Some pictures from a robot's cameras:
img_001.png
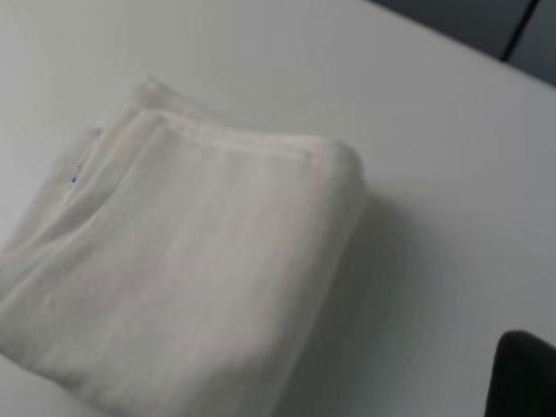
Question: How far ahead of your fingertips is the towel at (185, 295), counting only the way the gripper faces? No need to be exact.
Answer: 197 millimeters

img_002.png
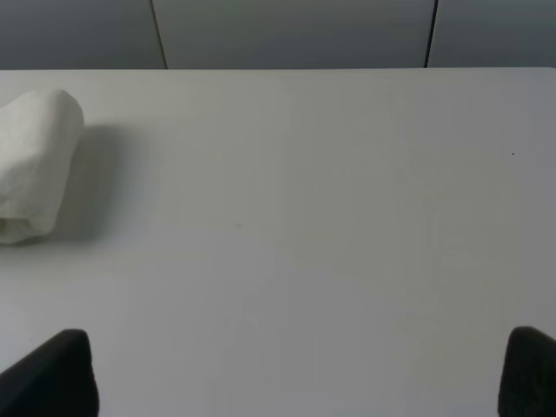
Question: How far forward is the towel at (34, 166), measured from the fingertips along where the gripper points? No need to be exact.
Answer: 353 millimeters

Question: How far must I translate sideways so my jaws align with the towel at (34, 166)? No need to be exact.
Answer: 207 millimeters left

